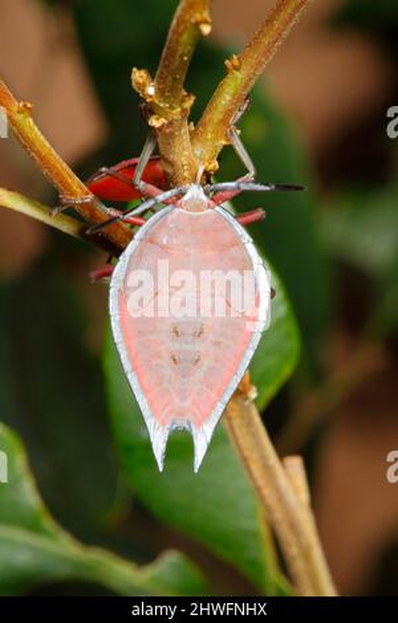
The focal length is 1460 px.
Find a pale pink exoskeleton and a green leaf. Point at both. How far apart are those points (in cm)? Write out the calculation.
Pale pink exoskeleton: at (181, 305), depth ≈ 10.5 cm
Green leaf: at (219, 472), depth ≈ 14.1 cm
Offset across the image ≈ 1.6 cm
Depth offset = 14.1 − 10.5 = 3.6 cm
Total distance = √(offset across the image² + depth offset²) = √(1.6² + 3.6²) = 3.9 cm
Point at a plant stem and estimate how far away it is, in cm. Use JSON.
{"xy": [280, 500], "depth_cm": 11.9}
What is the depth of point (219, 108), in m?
0.10
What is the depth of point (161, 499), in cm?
13.9
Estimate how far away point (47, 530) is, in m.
0.14
